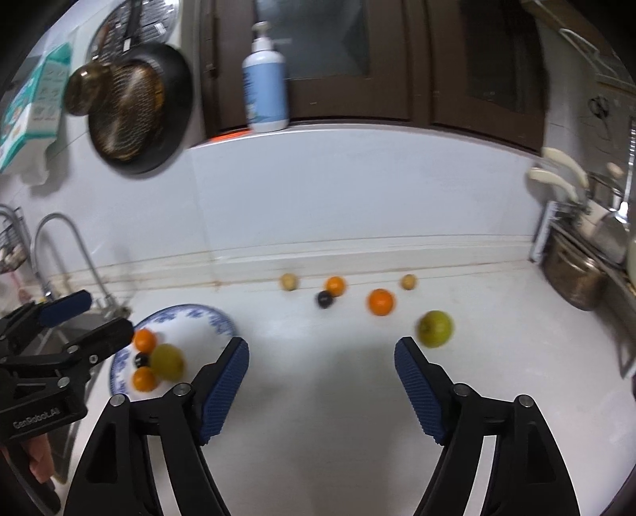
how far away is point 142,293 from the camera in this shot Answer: around 411 millimeters
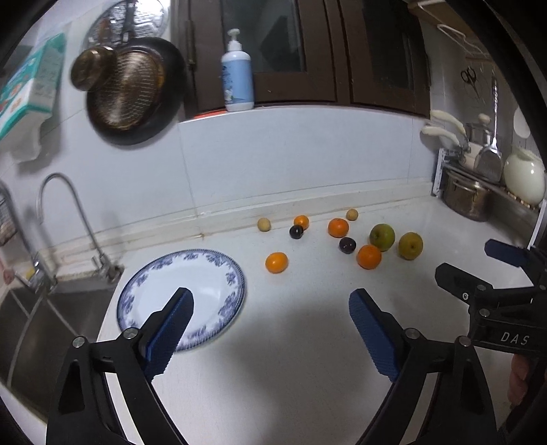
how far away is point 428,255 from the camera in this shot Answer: around 317 millimeters
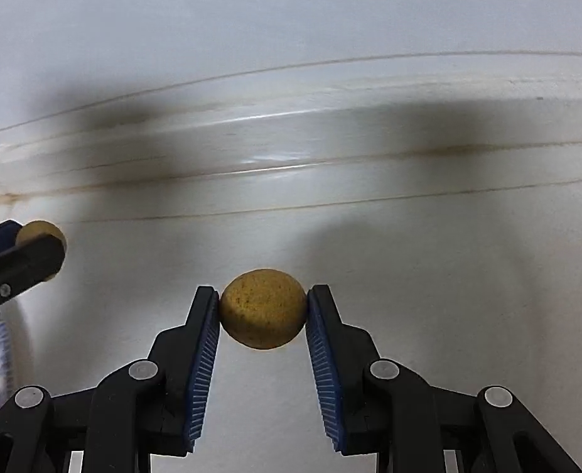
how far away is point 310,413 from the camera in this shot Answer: around 158 millimeters
